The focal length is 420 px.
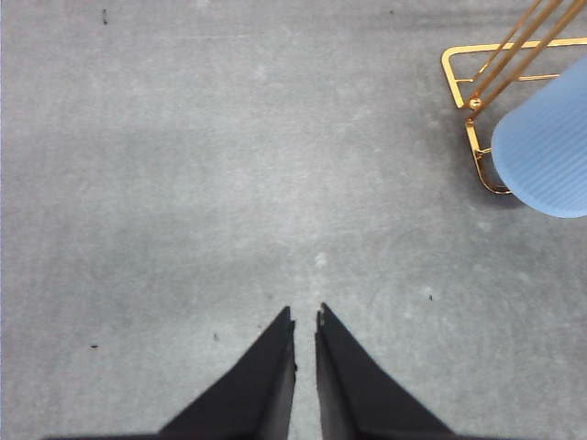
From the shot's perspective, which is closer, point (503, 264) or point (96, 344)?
point (96, 344)

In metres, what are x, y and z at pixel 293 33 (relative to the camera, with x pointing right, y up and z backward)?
(-0.010, 0.155, -0.347)

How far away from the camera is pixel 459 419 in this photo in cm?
26.7

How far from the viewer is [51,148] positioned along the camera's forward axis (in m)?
0.295

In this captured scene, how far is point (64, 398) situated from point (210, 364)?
0.086 metres

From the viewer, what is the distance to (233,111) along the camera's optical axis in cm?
31.9

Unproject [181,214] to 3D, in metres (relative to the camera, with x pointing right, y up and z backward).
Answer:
(-0.086, 0.003, -0.290)

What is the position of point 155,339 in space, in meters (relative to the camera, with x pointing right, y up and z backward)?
(-0.094, -0.076, -0.263)

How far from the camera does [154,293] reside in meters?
0.272

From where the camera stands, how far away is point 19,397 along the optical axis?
0.245 meters

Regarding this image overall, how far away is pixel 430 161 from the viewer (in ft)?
1.061

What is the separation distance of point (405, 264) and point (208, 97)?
0.636 ft

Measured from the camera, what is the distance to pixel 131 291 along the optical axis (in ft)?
0.889

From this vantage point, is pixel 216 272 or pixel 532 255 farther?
pixel 532 255

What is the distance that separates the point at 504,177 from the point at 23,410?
0.328 m

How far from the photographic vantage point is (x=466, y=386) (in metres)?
0.274

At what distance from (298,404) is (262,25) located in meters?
0.291

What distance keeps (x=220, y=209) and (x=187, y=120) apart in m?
0.075

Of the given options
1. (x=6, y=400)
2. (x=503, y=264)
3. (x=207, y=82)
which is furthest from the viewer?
(x=207, y=82)

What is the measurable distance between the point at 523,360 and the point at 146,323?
25.0 centimetres

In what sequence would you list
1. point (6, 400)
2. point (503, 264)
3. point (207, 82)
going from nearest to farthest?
point (6, 400) < point (503, 264) < point (207, 82)

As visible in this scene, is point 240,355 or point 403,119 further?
point 403,119

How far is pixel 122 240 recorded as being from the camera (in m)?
0.280
